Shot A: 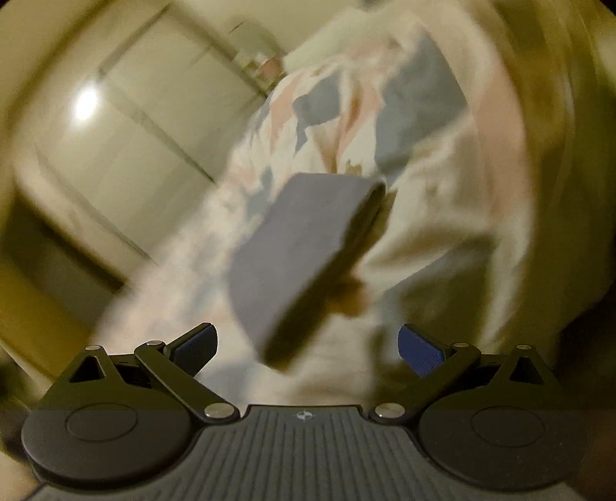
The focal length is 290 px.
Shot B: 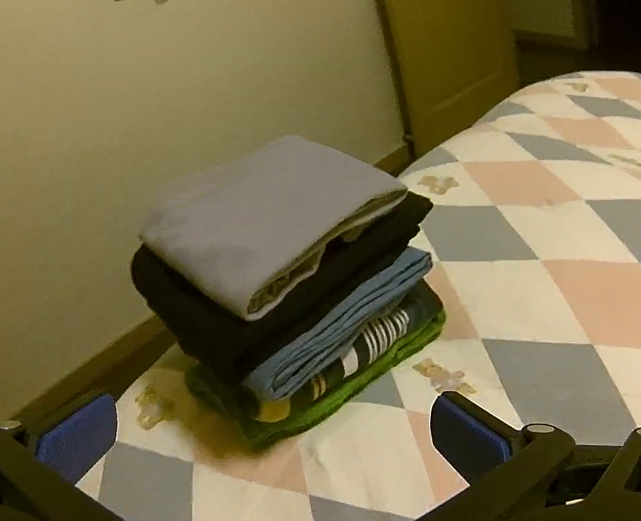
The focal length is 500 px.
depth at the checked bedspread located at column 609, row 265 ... 0.624 m
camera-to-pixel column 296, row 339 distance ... 0.457 m
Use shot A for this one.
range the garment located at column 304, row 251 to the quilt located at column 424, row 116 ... 0.193 m
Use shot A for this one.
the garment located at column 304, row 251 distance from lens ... 0.289 m
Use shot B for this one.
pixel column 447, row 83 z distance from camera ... 2.192 m
